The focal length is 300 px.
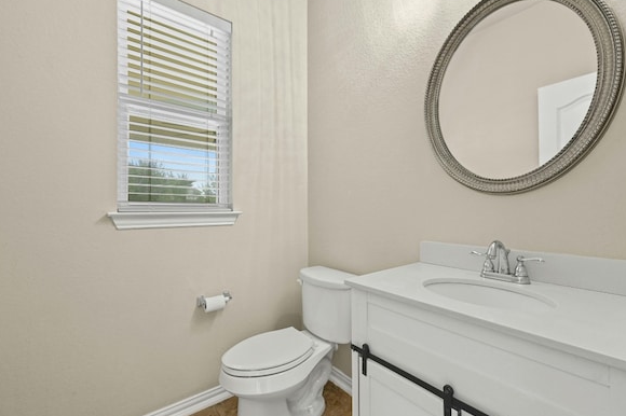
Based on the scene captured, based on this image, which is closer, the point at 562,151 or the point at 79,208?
the point at 562,151

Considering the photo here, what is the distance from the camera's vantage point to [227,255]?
5.66 feet

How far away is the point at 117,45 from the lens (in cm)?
142

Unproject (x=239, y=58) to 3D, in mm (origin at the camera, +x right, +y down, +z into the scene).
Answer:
(-429, -873, 1766)

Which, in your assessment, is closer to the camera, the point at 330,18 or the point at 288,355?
the point at 288,355

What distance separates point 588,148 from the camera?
905 millimetres

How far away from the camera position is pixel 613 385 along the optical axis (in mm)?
528

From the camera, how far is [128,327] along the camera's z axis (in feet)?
4.75

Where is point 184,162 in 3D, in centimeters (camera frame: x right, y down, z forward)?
(-70, -25, 165)

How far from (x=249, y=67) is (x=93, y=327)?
1.58 meters

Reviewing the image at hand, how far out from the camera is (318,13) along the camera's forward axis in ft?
6.50

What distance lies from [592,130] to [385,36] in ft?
3.40

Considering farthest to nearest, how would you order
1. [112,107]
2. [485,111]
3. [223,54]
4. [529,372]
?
[223,54] → [112,107] → [485,111] → [529,372]

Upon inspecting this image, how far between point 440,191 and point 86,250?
1590 millimetres

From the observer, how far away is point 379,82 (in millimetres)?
1569

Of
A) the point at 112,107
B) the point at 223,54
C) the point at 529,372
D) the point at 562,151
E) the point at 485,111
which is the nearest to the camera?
the point at 529,372

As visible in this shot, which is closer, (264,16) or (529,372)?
(529,372)

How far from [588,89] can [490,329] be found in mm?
821

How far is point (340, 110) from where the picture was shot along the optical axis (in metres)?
1.80

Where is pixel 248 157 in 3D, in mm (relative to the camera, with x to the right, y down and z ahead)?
(-382, -300, 1801)

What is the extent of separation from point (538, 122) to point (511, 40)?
13.2 inches

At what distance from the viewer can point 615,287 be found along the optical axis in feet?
2.78

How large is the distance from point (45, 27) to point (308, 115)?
1.34 meters
